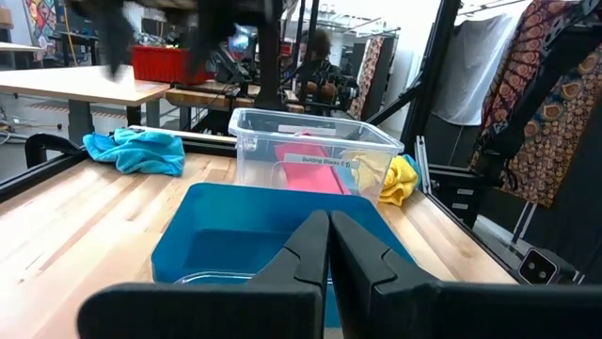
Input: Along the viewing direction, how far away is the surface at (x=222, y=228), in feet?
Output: 1.5 feet
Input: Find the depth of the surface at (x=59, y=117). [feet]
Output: 11.4 feet
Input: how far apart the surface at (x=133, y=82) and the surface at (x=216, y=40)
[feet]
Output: 6.4 feet
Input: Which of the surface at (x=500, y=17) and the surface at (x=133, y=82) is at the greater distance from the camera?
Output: the surface at (x=500, y=17)
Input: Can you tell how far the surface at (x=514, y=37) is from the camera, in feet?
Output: 7.0 feet
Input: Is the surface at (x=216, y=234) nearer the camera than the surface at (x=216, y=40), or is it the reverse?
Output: the surface at (x=216, y=40)
